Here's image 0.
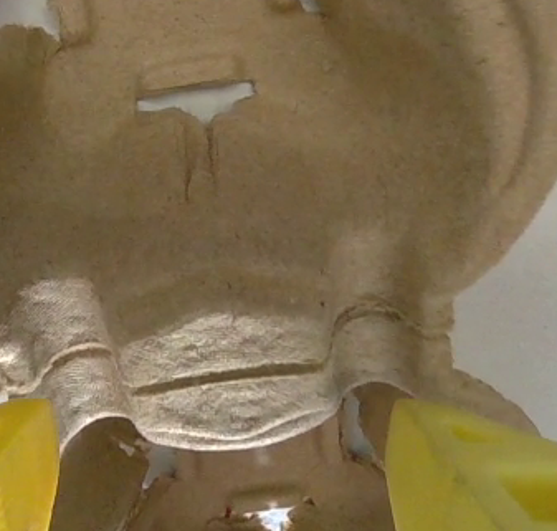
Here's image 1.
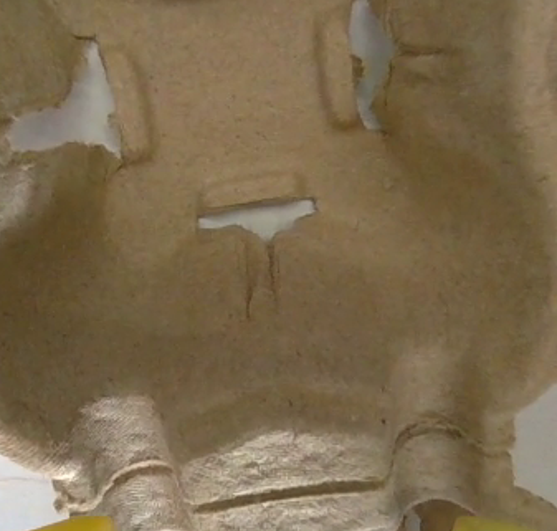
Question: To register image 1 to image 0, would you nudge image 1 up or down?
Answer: up

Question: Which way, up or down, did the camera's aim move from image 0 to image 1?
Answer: up

